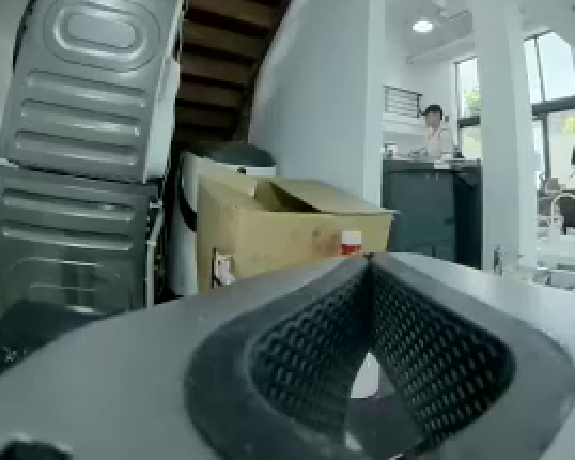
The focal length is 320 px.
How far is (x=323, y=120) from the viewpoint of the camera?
1.592 m

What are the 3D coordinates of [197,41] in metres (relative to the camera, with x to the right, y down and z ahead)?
(-0.667, -1.212, 1.940)

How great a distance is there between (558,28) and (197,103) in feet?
11.290

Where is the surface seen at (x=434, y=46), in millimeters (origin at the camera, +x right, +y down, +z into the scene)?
(2458, -2980, 4394)

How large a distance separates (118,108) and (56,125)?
0.664ft

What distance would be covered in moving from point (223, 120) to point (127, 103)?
1.850m

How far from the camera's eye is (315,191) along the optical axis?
1.303 meters

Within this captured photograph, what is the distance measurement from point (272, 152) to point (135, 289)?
4.647 feet

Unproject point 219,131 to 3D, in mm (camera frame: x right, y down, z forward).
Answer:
(-627, -834, 2806)

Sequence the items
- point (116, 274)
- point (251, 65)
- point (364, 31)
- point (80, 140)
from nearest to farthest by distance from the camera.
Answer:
point (80, 140)
point (116, 274)
point (364, 31)
point (251, 65)

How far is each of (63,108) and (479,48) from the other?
6.860 feet

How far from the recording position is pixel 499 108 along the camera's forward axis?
57.65 inches

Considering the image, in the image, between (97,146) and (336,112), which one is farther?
(336,112)

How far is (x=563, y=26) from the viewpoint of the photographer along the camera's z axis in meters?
1.921

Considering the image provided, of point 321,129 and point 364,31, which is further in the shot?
point 321,129

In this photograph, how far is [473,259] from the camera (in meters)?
1.803

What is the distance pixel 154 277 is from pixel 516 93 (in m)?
1.916

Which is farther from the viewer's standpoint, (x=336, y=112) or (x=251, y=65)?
(x=251, y=65)

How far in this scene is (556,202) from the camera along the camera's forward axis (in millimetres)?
1920

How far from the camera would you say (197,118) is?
8.748 ft

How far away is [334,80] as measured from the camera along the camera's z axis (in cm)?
148.3

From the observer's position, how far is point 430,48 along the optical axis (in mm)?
4443

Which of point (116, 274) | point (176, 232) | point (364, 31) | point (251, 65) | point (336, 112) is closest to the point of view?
point (116, 274)
